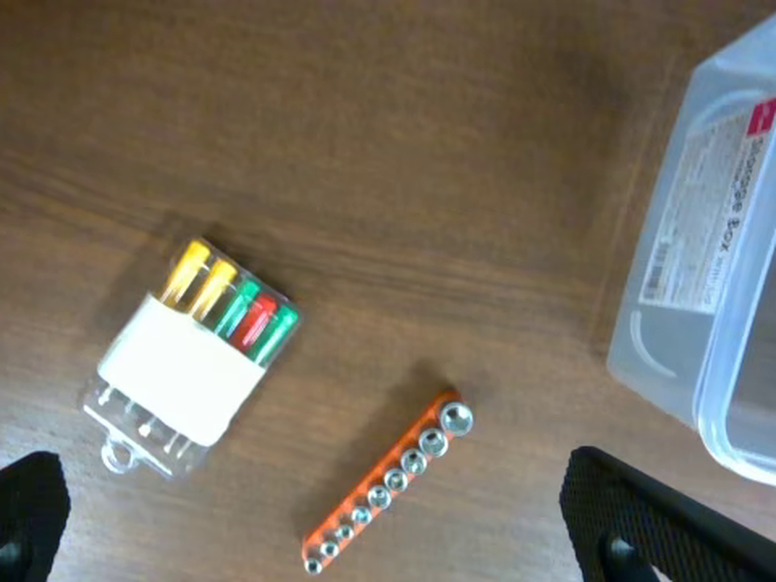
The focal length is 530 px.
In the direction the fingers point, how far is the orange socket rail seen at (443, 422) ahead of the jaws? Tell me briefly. The orange socket rail seen at (443, 422): 13.5 cm.
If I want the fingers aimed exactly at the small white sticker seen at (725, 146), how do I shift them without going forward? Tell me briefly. Roughly 15.8 cm to the right and 3.4 cm up.
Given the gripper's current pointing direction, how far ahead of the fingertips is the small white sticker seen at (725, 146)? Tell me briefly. Approx. 13.6 cm.
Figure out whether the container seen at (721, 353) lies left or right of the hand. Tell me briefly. From what I can see, right.
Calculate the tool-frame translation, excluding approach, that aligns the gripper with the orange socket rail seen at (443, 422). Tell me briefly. Move 6.2 cm to the right and 10.0 cm down.
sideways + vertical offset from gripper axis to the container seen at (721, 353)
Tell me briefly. Shift 13.4 cm to the right and 2.2 cm down.
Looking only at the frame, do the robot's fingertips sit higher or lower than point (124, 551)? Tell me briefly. In the frame, the robot's fingertips appear higher than point (124, 551).
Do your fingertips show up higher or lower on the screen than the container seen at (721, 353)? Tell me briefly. In the photo, the fingertips appear lower than the container seen at (721, 353).
